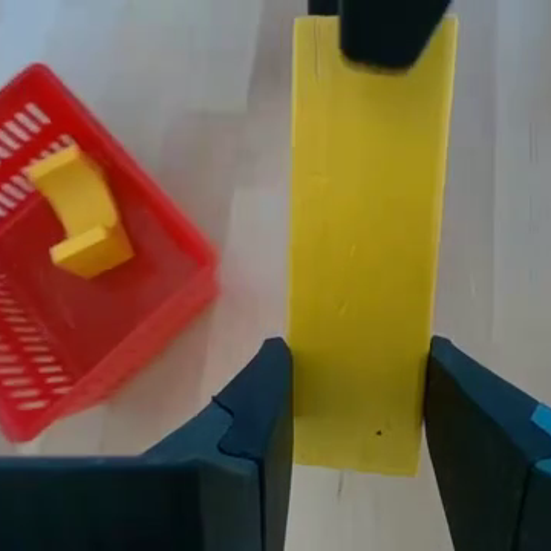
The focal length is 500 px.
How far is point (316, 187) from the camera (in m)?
0.095
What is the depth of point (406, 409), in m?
0.099
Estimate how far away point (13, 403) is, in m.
0.217
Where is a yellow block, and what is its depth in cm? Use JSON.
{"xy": [371, 117], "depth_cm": 9.1}
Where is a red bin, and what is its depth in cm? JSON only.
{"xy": [54, 334], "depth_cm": 27.3}
